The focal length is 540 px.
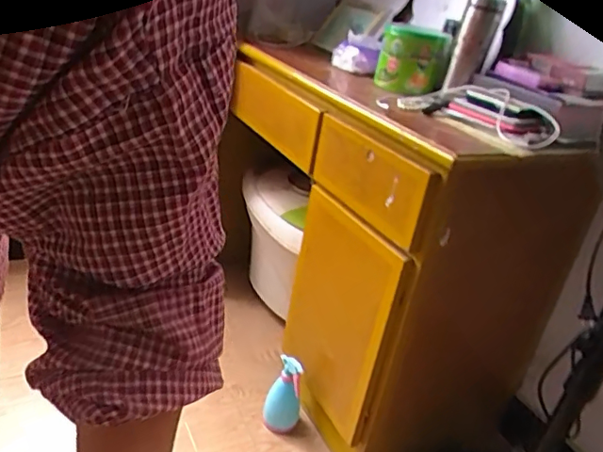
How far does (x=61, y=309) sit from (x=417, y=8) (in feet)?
4.118

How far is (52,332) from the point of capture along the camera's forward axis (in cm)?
34.9

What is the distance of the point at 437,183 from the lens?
2.769ft

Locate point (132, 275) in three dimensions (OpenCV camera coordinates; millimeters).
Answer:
(-95, 28, 303)

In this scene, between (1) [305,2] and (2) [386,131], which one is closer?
(2) [386,131]

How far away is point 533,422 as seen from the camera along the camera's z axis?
127.8 cm

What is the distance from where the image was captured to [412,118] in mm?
959

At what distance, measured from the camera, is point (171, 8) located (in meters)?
0.234

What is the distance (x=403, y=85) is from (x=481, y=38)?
0.177 meters

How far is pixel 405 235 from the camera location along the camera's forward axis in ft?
2.960

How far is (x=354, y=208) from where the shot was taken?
102.2 centimetres

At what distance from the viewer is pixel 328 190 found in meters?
1.092

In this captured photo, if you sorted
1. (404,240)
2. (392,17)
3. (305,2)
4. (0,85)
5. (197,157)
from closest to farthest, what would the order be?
(0,85)
(197,157)
(404,240)
(392,17)
(305,2)

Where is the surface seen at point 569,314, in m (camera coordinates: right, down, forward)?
(0.489, 0.162, 0.979)

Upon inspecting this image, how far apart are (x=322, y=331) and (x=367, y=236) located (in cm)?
28.2

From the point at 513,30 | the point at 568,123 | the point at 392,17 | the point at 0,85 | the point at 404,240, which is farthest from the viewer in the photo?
the point at 392,17

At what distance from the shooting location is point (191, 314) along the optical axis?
34.9cm

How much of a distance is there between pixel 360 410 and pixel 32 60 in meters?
0.996

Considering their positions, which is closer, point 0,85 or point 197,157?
point 0,85

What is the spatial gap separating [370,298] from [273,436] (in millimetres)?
463

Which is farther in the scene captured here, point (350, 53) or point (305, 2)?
point (305, 2)

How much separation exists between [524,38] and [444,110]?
33.3cm

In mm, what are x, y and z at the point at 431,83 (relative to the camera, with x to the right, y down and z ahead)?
(277, -303, 1141)
